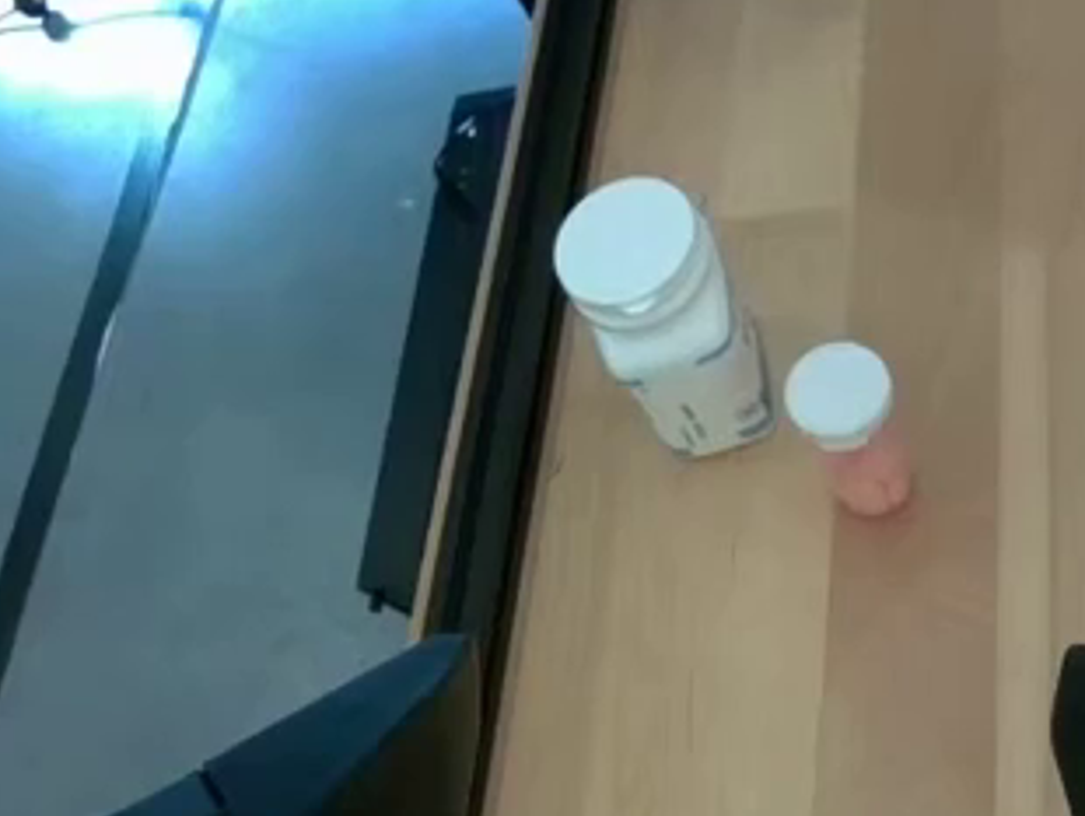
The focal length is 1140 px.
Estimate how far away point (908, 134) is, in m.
0.38
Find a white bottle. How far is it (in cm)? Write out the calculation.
Pixel: (638, 257)
Edge pixels: (604, 351), (729, 288)
Size in the image = √((729 - 604)² + (351 - 288)²) = 140 px
Physical size ≈ 3.7 cm
Distance = focal length · physical size / size in the image = 1140 · 3.7 / 140 = 30.1 cm
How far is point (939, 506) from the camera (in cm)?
32.6
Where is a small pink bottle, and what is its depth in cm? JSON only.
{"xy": [841, 379], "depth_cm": 28.2}
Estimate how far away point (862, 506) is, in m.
0.33
